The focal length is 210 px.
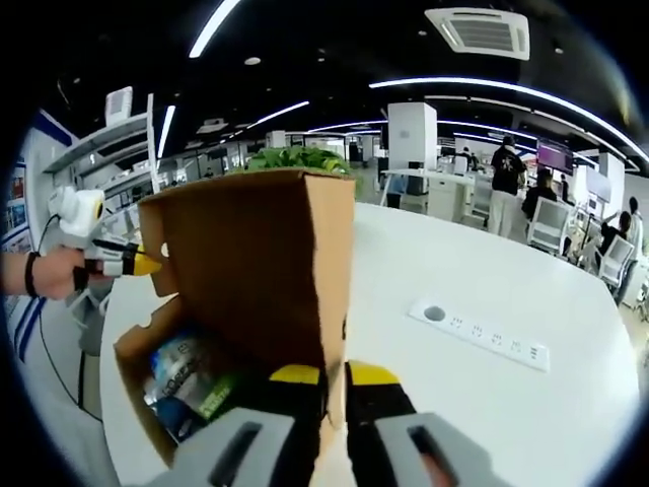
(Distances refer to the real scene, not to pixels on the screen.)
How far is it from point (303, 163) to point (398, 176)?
4.118 m

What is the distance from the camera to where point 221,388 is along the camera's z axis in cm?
16.3

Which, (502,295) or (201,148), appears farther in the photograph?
(201,148)

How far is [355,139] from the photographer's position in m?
5.614

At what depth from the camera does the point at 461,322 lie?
1.040ft

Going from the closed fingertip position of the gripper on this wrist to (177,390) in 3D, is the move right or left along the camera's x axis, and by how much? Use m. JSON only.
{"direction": "left", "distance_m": 0.174}

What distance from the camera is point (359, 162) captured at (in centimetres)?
570.0

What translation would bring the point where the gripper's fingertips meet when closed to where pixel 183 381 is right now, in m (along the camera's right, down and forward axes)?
(-0.172, 0.073, 0.031)

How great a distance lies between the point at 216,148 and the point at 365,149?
4.412 meters

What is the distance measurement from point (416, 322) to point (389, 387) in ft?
0.928

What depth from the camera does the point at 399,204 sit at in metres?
3.798

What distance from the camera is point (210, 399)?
150mm

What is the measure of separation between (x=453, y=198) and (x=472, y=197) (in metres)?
0.275

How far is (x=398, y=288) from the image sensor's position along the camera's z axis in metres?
0.420

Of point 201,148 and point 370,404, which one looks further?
point 201,148

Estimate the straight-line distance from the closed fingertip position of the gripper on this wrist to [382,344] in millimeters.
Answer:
196

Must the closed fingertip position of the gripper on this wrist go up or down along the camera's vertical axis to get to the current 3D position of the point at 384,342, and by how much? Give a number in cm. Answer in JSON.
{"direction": "down", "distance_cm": 6.8}

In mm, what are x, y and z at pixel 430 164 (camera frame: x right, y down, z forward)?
(2477, -2467, 4671)

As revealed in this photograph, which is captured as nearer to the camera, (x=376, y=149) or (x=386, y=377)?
(x=386, y=377)

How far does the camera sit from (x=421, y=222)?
2.558ft

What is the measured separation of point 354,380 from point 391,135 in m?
5.902

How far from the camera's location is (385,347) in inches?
11.57

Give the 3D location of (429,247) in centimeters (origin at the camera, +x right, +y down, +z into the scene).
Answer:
(28.2, -4.2, 58.4)

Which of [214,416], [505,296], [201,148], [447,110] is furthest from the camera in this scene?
[201,148]

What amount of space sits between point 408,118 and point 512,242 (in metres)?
5.217

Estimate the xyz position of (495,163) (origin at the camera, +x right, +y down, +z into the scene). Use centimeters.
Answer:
(189.1, -114.0, 177.5)

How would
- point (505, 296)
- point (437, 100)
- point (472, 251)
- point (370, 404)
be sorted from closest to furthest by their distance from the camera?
1. point (370, 404)
2. point (505, 296)
3. point (472, 251)
4. point (437, 100)
